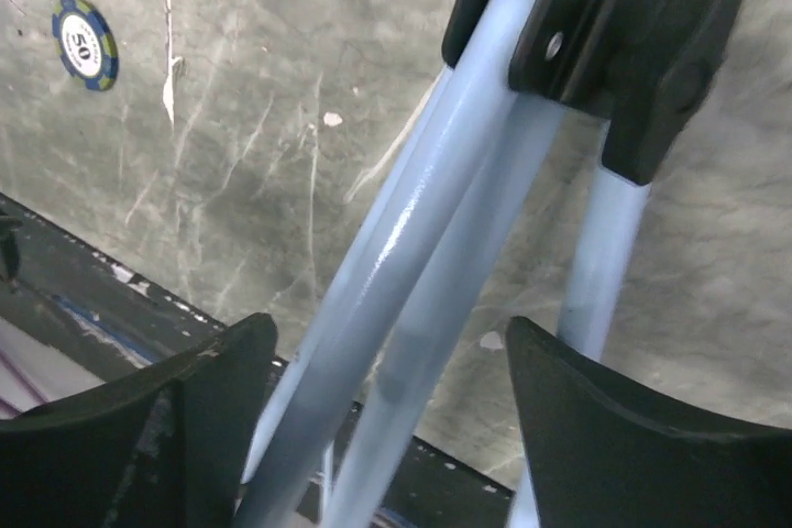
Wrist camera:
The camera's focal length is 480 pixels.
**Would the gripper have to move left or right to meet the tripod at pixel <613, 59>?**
right

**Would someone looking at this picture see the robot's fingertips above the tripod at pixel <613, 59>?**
no

